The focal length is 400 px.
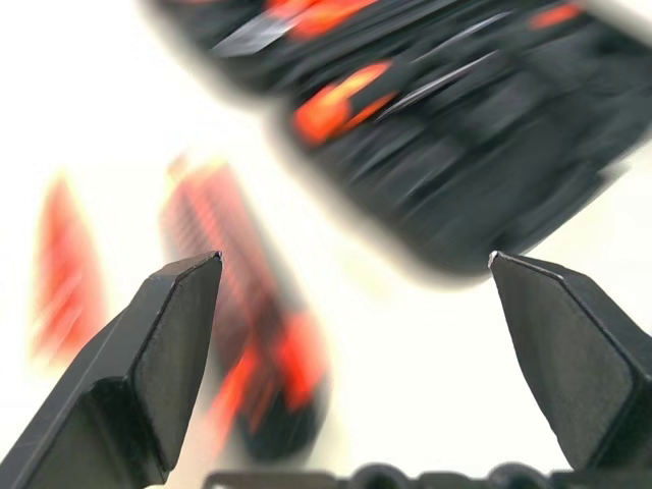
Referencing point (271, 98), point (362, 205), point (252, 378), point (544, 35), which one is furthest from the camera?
point (544, 35)

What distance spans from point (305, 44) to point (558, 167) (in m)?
0.15

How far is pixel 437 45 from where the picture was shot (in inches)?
9.42

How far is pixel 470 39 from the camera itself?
0.813ft

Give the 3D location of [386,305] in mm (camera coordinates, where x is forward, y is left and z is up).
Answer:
(167, -25, -24)

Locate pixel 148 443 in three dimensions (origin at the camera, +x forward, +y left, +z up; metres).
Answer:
(0.064, 0.028, -0.031)

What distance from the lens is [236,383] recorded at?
13.5 cm

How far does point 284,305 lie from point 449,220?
86 mm

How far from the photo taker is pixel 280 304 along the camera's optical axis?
0.500 feet

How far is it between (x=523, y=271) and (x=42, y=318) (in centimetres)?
16.2

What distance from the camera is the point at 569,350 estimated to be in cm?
7.1

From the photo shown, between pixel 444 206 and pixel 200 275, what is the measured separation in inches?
5.29

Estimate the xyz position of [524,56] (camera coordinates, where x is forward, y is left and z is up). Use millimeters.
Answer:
(244, -122, 117)

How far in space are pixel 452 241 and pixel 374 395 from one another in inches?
2.93

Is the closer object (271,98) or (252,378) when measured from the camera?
(252,378)

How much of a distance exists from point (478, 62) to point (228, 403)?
0.739 ft

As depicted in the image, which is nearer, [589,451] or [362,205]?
[589,451]

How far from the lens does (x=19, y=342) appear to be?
0.14m

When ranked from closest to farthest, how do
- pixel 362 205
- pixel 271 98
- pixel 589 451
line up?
pixel 589 451, pixel 362 205, pixel 271 98

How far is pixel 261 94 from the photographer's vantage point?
214 millimetres

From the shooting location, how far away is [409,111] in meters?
0.21

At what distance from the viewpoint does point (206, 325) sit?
3.57 inches
